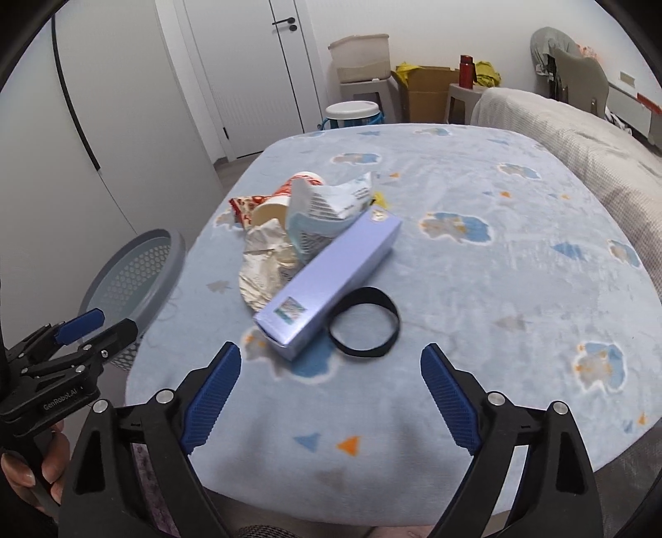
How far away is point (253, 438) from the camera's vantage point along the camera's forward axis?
15.5 cm

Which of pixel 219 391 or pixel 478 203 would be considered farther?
pixel 478 203

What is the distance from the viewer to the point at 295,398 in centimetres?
17.3

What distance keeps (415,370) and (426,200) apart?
22.0 centimetres

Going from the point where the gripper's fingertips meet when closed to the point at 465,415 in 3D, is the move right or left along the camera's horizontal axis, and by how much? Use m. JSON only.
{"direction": "right", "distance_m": 0.042}

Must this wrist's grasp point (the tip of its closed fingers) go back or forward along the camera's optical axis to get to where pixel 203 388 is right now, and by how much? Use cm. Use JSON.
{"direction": "back", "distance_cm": 5.6}

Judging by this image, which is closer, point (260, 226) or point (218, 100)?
point (260, 226)

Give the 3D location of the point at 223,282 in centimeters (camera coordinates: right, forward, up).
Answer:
(-12.2, 26.9, -0.6)

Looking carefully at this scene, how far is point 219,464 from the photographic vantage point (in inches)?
5.55

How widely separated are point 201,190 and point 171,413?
3.484 feet

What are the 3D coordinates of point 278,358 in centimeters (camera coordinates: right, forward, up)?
(-4.4, 19.8, -6.7)

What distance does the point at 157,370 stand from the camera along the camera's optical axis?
0.670 ft

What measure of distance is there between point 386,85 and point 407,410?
1537 mm

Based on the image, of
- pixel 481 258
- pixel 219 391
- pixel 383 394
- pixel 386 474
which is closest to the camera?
pixel 219 391

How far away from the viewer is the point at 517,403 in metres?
0.131

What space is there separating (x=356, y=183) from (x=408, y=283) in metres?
0.104

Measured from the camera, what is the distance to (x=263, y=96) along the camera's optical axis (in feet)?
4.836

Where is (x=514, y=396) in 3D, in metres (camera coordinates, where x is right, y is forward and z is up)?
(0.135, 0.136, -0.088)

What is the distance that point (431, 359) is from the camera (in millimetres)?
100

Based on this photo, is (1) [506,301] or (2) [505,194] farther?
(2) [505,194]

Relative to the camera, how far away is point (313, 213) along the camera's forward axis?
0.187 metres

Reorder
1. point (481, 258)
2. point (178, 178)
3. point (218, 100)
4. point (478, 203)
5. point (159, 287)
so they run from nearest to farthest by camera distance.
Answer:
point (481, 258) → point (159, 287) → point (478, 203) → point (178, 178) → point (218, 100)

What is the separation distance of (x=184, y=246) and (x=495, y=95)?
1.046 meters

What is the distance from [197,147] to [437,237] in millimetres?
1031

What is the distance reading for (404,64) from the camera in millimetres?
1017

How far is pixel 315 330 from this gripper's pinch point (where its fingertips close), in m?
0.062

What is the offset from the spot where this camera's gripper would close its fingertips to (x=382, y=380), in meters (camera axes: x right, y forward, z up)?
(0.036, 0.043, -0.039)
